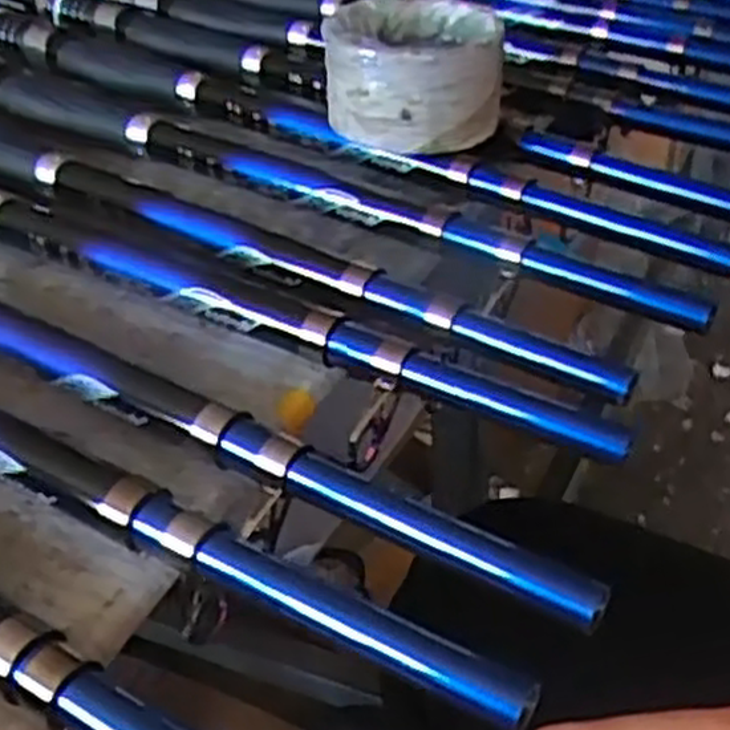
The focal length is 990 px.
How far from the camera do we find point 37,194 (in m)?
0.461

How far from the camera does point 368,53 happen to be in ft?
1.420

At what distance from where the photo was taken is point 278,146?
0.515 metres

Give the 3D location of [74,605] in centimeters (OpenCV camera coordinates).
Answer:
(-8.0, 6.6, 27.6)

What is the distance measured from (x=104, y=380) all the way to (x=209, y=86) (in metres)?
0.246

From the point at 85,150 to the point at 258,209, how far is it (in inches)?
4.23

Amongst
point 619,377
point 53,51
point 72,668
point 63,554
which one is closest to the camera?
point 72,668

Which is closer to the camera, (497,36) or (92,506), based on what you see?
(92,506)

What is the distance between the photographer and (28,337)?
35.0 centimetres

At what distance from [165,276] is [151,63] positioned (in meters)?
0.233

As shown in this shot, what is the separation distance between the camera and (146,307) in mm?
389

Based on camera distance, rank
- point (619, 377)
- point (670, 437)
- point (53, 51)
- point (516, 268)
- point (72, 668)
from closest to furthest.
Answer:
point (72, 668) → point (619, 377) → point (516, 268) → point (53, 51) → point (670, 437)

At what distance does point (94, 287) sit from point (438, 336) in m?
0.140

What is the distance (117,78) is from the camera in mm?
563

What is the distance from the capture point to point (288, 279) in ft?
1.287

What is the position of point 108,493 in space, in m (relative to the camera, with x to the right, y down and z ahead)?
(-0.074, 0.037, 0.289)

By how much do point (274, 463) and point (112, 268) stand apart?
13.5 cm

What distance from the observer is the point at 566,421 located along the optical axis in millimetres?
315

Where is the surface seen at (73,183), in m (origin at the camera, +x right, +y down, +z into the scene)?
(-0.129, -0.080, 0.455)

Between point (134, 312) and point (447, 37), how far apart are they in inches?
8.51

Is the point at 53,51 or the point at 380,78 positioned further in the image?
the point at 53,51

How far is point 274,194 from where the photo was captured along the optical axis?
45.8cm

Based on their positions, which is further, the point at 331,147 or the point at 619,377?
the point at 331,147
